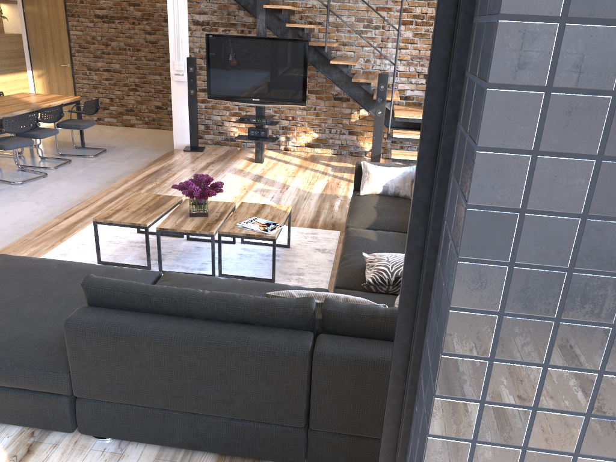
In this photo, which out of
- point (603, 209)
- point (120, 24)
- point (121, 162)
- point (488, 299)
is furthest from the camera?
point (120, 24)

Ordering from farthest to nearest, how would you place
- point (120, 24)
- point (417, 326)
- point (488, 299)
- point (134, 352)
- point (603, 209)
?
point (120, 24) > point (134, 352) > point (417, 326) > point (488, 299) > point (603, 209)

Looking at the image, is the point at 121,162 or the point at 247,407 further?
the point at 121,162

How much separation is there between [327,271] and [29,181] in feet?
14.0

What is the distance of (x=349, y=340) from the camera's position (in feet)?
6.61

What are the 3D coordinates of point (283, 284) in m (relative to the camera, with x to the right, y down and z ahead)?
(-0.13, 0.25, 2.90)

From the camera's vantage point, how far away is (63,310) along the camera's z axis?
252 centimetres

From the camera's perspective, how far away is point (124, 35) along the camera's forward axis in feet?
29.4

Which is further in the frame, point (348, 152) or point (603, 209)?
point (348, 152)

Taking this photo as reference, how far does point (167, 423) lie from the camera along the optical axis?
7.08 feet

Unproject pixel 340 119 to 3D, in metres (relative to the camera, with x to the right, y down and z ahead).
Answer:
(0.45, -1.63, 7.24)

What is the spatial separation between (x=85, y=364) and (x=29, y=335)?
40 centimetres

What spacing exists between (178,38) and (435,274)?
288 inches

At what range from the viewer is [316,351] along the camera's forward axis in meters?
1.96

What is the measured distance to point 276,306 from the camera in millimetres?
2046

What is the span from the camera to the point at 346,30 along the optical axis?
592cm

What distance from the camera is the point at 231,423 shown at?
2.12 meters

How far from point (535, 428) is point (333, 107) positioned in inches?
274

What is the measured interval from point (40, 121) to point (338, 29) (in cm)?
377

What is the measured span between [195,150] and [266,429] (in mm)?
5644

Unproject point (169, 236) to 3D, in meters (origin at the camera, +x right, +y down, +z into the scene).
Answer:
(-1.14, -0.02, 4.38)

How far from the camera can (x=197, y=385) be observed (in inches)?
81.6

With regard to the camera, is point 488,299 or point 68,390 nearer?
point 488,299
